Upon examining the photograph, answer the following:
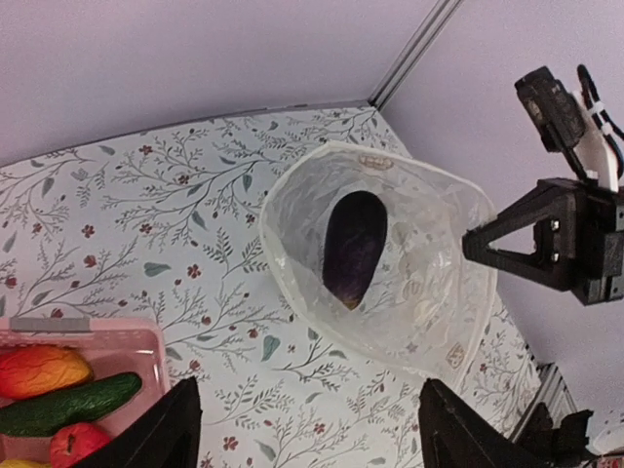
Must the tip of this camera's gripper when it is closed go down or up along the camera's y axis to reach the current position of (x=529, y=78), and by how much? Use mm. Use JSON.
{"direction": "up", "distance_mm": 149}

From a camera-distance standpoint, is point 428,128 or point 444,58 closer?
point 444,58

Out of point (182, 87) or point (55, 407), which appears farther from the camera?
point (182, 87)

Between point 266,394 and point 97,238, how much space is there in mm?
267

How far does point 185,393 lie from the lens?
84mm

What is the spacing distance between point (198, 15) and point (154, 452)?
43.6 cm

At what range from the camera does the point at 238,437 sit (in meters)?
0.301

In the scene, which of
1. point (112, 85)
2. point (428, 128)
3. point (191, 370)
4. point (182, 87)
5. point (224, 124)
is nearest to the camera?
point (191, 370)

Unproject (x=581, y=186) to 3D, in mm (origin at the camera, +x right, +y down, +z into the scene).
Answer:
(166, -26, 154)

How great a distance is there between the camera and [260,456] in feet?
0.980

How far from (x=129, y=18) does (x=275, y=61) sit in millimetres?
249

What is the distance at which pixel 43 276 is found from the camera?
0.291m

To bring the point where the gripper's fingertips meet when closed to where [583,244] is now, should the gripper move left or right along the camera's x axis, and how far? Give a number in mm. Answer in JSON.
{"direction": "right", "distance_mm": 167}

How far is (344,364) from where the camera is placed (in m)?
0.391

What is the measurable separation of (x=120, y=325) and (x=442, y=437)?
25.6 centimetres

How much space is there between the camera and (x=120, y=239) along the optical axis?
0.353 meters

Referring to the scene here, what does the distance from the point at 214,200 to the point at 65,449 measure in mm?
342

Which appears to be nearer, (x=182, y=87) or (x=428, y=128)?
(x=182, y=87)

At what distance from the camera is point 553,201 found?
160 mm

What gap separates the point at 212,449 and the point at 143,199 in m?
0.308

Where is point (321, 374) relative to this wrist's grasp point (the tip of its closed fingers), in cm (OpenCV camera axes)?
(1.4, 12.2, 27.9)

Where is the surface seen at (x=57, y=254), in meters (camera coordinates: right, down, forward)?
(-0.292, 0.029, 0.309)

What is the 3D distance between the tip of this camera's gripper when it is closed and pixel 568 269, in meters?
0.179

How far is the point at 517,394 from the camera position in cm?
47.4

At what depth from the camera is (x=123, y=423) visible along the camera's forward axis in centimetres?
26.1

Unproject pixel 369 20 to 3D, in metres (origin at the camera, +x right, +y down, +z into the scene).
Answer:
(0.105, -0.364, 0.495)

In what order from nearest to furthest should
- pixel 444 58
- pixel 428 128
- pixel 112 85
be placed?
pixel 112 85 → pixel 444 58 → pixel 428 128
